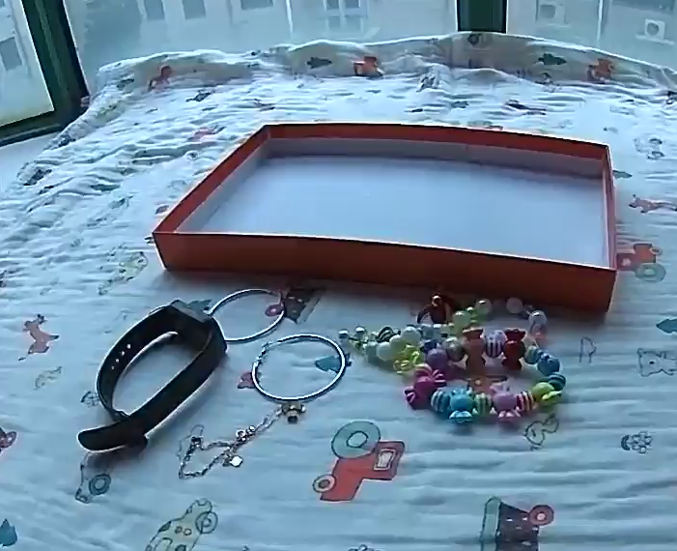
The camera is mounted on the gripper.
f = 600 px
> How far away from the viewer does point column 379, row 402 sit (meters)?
0.283 meters
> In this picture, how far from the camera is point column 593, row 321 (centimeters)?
31.3 centimeters
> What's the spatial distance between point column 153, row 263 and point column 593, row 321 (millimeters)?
303 millimeters
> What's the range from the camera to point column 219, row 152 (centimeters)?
57.8 centimeters
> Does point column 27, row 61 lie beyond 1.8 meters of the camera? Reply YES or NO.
NO
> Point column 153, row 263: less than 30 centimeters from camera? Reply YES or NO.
NO
